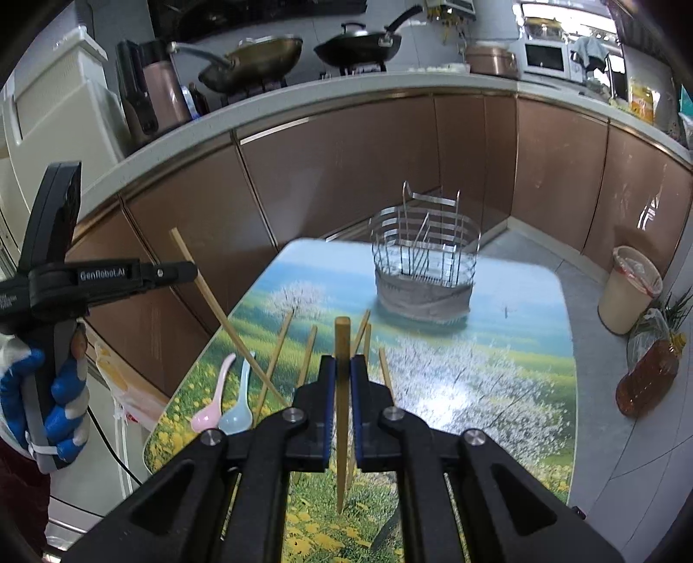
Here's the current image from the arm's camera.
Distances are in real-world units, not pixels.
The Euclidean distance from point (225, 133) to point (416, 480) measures 21.8 in.
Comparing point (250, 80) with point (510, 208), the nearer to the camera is point (250, 80).
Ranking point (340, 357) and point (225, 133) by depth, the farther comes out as point (225, 133).
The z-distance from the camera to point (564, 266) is 36.8 in.
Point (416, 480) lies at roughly 2.0 in from the camera.
